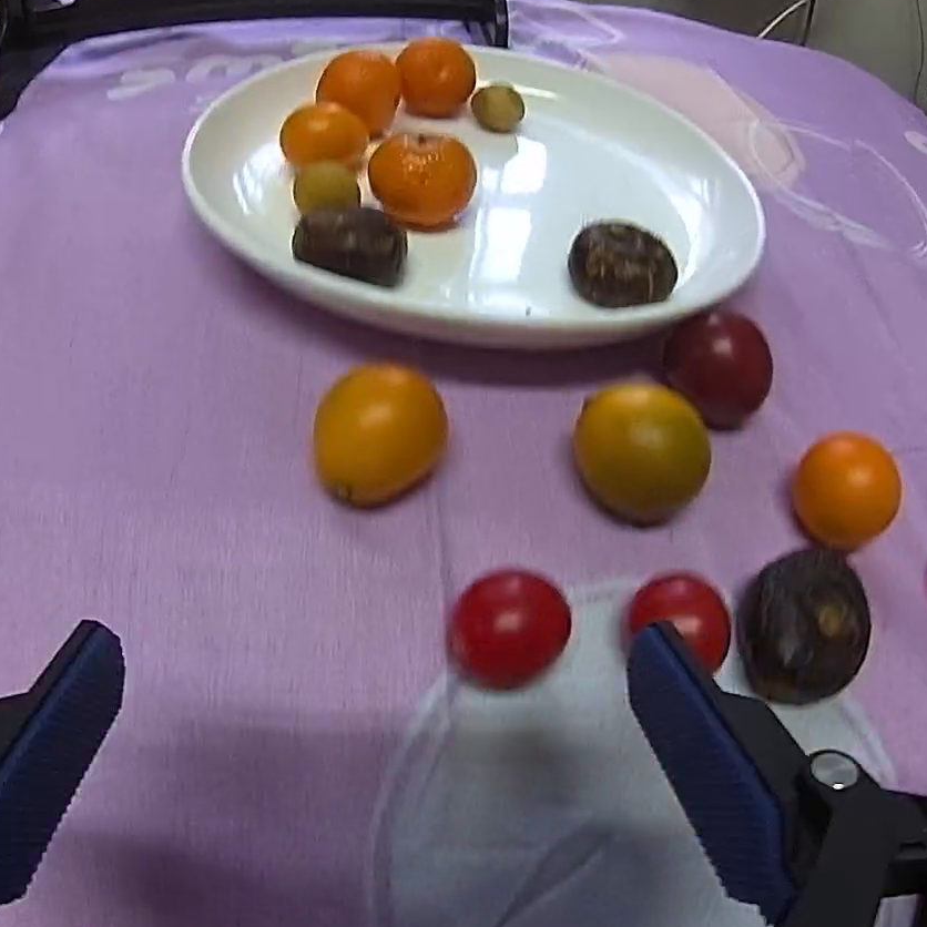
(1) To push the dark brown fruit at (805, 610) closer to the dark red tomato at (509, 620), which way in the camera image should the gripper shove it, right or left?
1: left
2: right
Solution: 1
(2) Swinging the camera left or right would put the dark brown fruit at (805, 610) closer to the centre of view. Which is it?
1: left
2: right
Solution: 2
